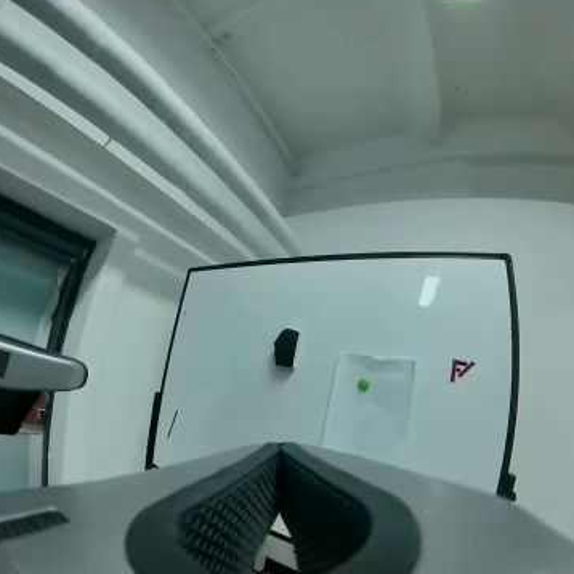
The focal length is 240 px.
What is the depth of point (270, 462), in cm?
9.3
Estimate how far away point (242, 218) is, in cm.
113.5
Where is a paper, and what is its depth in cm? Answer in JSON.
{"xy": [369, 398], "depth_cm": 60.4}
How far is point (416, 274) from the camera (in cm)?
63.3
